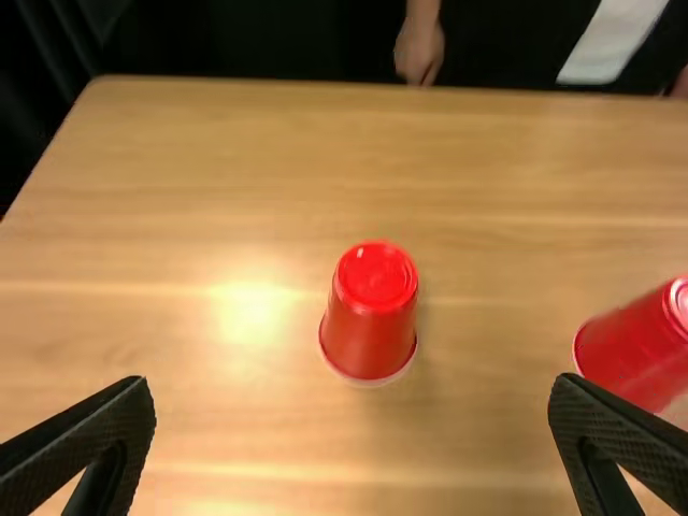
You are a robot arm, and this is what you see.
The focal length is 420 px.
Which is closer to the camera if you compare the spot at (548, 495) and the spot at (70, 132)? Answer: the spot at (548, 495)
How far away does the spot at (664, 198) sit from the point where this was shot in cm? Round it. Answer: 51 centimetres
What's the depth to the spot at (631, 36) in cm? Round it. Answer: 58 centimetres
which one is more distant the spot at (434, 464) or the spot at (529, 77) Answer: the spot at (529, 77)
